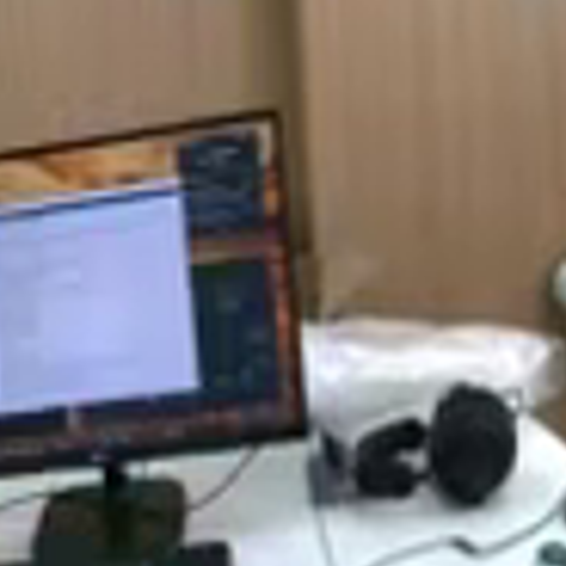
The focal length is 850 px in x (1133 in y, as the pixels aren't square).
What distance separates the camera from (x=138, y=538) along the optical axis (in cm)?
107.8

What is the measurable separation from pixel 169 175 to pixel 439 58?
1.83 metres

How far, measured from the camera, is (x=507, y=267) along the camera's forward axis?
288.8 cm

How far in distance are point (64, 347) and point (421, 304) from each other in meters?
1.88

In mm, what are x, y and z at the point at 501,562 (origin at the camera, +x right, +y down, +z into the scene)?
(238, 233, 1013)

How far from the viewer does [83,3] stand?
2.71 m

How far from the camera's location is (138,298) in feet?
3.58

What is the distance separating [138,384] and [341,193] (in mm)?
1697

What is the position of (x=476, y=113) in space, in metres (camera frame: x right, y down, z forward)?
(0.609, -0.414, 2.800)

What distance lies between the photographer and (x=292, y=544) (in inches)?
42.35

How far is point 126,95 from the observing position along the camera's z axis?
9.093ft

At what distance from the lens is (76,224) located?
108.5 cm

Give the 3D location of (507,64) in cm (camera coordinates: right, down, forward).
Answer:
(70.9, -53.3, 280.5)

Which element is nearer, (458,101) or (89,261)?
(89,261)

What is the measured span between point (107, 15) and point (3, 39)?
35.5cm

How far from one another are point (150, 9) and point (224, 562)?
2.01 meters

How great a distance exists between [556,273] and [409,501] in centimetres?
184.1

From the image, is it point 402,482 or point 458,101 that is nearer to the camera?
point 402,482

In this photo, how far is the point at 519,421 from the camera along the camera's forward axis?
1.31 m

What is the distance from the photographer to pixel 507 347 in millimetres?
1298
